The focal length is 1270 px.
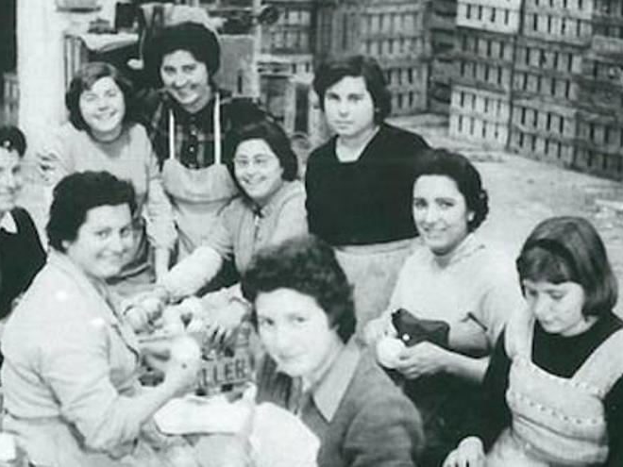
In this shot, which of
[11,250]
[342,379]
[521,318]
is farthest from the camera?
[11,250]

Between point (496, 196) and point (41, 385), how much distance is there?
6.50 meters

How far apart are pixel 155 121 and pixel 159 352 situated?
57.8 inches

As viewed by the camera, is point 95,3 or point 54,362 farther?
point 95,3

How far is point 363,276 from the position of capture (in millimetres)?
4548

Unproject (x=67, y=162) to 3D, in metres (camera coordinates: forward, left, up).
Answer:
(5.15, 1.00, 0.29)

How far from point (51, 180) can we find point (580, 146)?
606 cm

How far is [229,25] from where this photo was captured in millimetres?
8409

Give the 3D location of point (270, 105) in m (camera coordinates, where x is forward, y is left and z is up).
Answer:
(9.10, 0.29, 0.92)

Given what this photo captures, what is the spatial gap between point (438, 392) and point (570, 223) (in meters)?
0.79

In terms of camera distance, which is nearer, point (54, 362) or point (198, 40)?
point (54, 362)

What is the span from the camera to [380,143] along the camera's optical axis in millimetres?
4573

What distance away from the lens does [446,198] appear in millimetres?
3918

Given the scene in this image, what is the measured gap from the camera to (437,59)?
12093mm

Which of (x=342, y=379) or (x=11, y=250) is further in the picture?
(x=11, y=250)

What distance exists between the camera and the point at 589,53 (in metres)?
10.0

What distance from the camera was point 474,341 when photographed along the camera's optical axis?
12.7ft

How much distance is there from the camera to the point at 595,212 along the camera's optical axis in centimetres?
916

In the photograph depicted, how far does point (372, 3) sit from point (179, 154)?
6.74 metres

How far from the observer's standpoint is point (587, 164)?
33.9ft

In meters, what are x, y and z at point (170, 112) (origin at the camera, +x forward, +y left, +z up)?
(5.22, 0.58, 0.50)

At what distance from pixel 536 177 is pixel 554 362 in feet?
22.5

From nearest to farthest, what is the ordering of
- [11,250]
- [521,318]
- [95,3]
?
[521,318], [11,250], [95,3]
